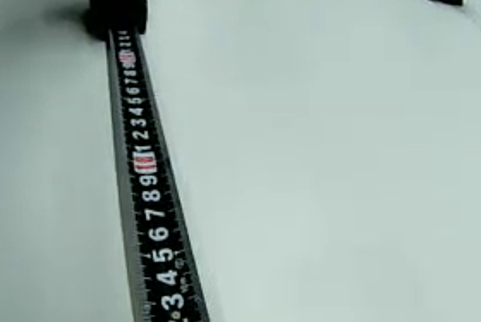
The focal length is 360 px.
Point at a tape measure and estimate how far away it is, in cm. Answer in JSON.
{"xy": [169, 295], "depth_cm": 13.4}
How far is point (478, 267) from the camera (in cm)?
13.9
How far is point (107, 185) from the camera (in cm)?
18.0
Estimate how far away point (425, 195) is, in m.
0.169
